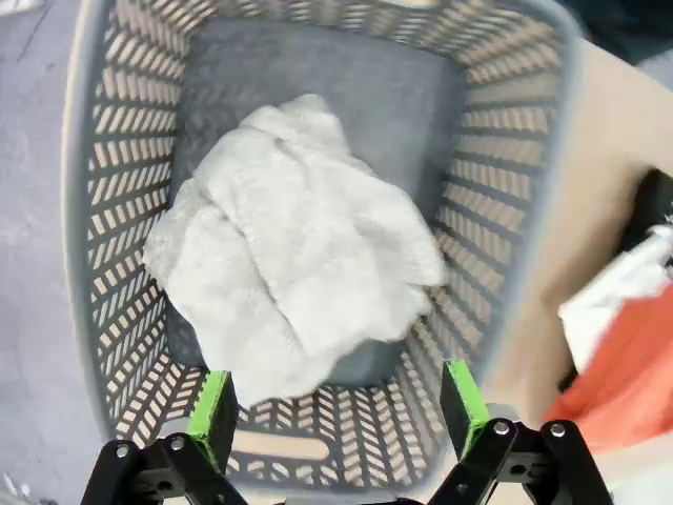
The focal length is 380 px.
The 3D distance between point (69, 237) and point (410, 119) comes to 22.9 centimetres.
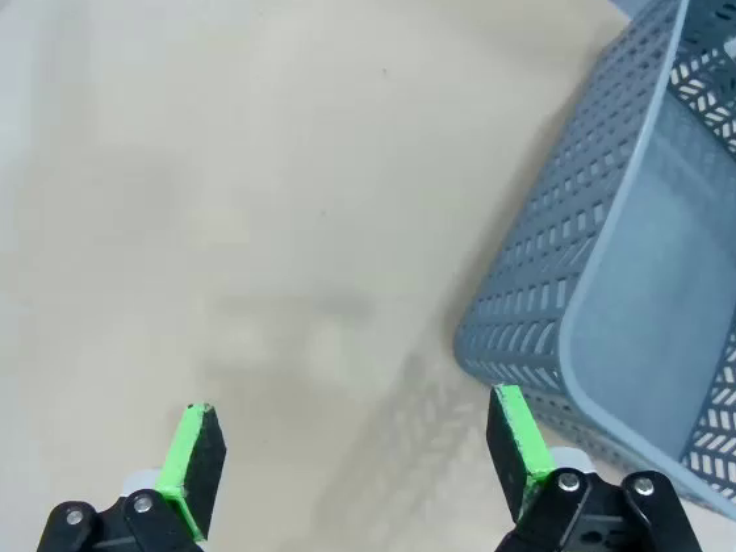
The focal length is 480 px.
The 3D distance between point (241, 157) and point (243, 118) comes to 2.4 centimetres.
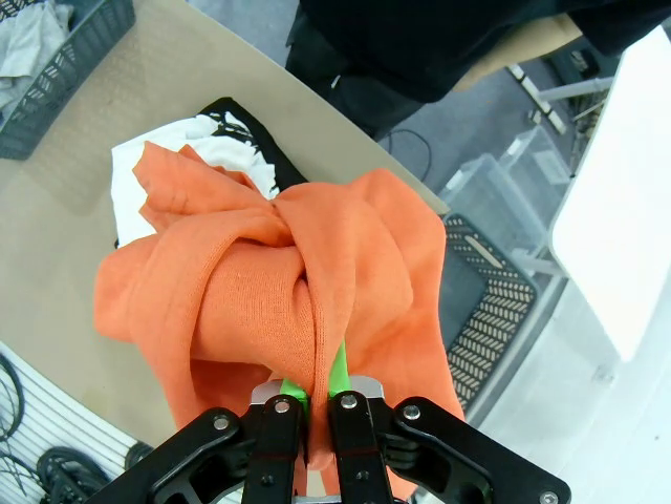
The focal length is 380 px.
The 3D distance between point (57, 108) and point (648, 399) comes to 192.3 centimetres.
